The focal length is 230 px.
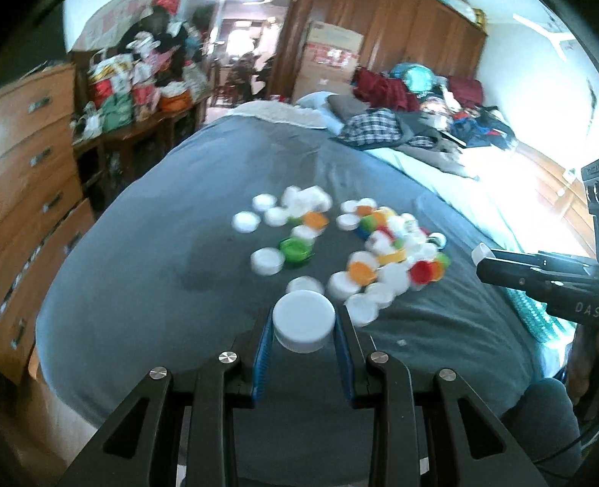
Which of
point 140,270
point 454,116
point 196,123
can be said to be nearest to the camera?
point 140,270

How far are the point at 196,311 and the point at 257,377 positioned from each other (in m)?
0.130

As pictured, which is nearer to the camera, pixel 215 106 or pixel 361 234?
pixel 361 234

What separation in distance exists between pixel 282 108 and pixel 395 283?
105.9cm

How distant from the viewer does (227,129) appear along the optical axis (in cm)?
58.9

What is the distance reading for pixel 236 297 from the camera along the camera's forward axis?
0.202 meters

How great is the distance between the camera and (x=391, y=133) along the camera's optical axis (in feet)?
2.496

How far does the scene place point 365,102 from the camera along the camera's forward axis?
1.396m

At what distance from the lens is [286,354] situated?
168 mm

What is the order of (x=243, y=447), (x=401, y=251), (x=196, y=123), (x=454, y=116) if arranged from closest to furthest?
1. (x=243, y=447)
2. (x=401, y=251)
3. (x=454, y=116)
4. (x=196, y=123)

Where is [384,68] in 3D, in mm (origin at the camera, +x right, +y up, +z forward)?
(767, 1607, 1574)

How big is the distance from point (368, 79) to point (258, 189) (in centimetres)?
161.9

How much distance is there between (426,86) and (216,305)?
2162 millimetres

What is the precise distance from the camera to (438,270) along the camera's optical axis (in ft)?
0.941

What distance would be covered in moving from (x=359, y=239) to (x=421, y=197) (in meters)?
0.398

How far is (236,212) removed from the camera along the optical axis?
30.4 centimetres

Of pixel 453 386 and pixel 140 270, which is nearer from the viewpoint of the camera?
pixel 453 386

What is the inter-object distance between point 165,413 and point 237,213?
276 mm

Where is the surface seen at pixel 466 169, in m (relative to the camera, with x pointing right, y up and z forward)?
(0.756, 0.348, 0.823)

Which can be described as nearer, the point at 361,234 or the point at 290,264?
the point at 290,264

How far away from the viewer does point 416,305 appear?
242mm

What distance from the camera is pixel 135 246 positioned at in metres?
0.213

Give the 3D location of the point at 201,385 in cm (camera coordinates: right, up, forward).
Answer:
(-3.2, -4.5, 6.0)
